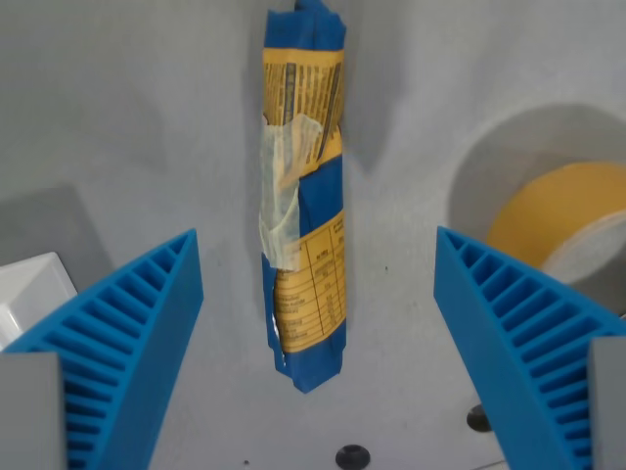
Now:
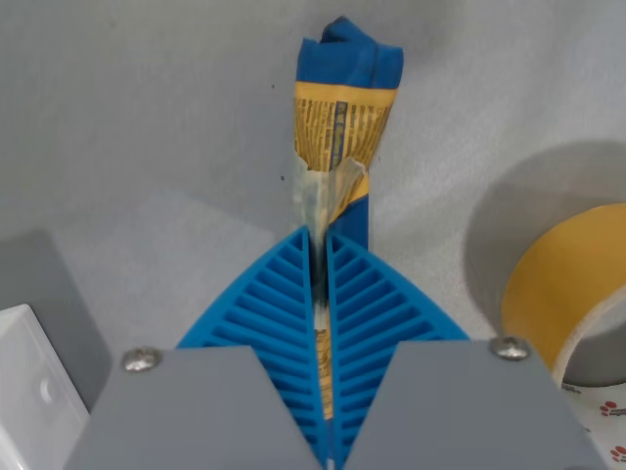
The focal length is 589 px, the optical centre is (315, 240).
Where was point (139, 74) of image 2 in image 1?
[128, 42]
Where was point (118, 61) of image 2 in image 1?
[109, 29]
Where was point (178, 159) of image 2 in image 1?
[163, 119]
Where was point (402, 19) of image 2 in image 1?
out of view
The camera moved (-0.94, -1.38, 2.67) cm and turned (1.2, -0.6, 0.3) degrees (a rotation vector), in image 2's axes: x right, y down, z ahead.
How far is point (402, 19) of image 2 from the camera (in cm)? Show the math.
In image 1: out of view, so can't triangulate
Estimated depth ≈ 19.7 cm
